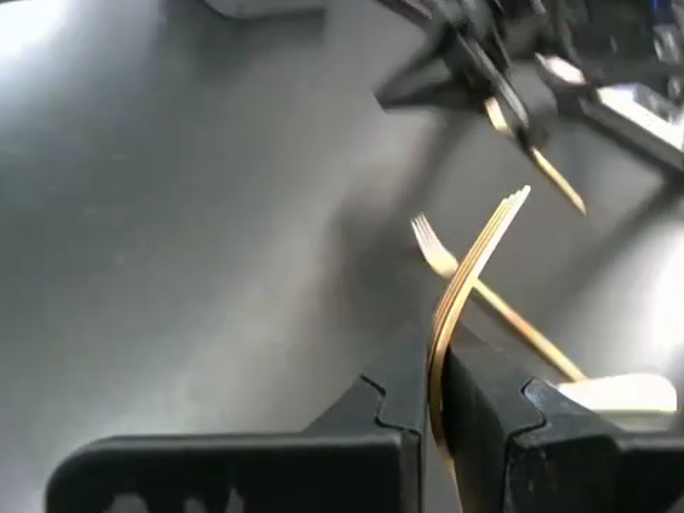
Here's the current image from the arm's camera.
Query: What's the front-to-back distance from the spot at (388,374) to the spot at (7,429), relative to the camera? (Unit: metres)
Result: My estimate is 0.151 m.
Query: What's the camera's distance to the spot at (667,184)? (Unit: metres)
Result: It's roughly 0.616 m from the lens.
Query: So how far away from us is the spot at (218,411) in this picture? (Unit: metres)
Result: It's roughly 0.255 m from the lens.
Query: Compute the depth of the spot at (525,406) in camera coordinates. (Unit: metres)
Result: Close to 0.062 m.
